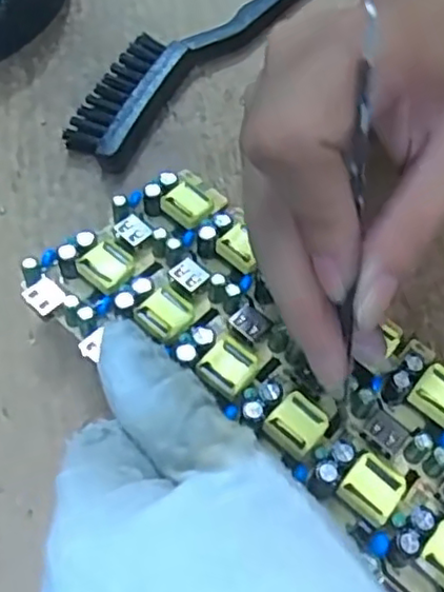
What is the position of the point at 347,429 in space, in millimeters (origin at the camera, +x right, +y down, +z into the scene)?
(43, 45, 228)

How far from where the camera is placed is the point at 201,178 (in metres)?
0.287

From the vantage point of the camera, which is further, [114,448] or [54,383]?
[54,383]

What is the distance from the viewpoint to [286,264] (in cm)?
19.0

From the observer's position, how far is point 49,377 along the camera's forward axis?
0.848ft

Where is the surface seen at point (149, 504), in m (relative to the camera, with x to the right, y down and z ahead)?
(-0.018, 0.051, 0.172)

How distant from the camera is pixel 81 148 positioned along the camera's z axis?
29.3 cm

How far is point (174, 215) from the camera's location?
10.47 inches

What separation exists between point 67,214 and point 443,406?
0.169m

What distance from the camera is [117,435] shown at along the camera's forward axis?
0.201 m

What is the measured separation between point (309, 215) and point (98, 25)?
205 millimetres

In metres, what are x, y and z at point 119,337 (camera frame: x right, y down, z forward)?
(-0.031, 0.013, 0.211)

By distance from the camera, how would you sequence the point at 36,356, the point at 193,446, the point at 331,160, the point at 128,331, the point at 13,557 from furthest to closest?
the point at 36,356 > the point at 13,557 > the point at 128,331 > the point at 193,446 > the point at 331,160

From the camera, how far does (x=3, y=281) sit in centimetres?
27.5

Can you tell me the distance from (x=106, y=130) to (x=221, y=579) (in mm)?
190

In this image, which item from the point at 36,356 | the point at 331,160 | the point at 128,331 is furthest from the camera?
the point at 36,356

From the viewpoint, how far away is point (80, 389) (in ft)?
0.843

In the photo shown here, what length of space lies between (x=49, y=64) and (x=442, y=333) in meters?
0.218

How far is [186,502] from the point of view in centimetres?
17.0

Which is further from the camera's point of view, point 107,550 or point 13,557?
point 13,557

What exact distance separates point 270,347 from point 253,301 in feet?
0.067

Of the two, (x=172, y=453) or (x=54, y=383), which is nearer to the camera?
(x=172, y=453)

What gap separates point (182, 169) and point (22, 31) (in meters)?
0.108
